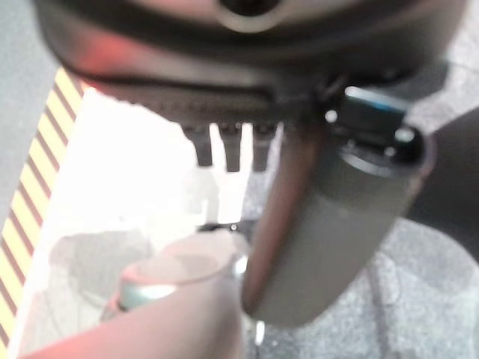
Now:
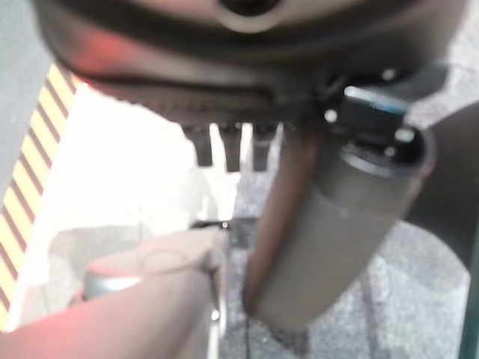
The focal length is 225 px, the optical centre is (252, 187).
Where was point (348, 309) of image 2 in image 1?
[358, 312]
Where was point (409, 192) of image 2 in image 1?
on the gripper
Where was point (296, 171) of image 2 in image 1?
on the gripper
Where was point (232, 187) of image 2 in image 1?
[240, 189]
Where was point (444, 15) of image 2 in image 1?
on the gripper
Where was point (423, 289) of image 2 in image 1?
[433, 290]
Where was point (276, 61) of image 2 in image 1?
on the gripper
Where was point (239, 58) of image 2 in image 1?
on the gripper
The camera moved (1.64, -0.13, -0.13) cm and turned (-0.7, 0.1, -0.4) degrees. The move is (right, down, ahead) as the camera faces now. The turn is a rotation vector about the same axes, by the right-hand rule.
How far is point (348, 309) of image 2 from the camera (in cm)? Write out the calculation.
In image 1: (358, 312)
Lens distortion: small
With the camera's turn undone = (358, 312) rotated by (0.7, -0.1, 0.4) degrees = (356, 309)
Disparity in x = 356 − 348 = 8 px, too small to triangulate
Estimated depth ≈ 48.4 cm
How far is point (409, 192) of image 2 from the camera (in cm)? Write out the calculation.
In image 1: it moves with the camera, so can't triangulate
Estimated depth ≈ 5.0 cm
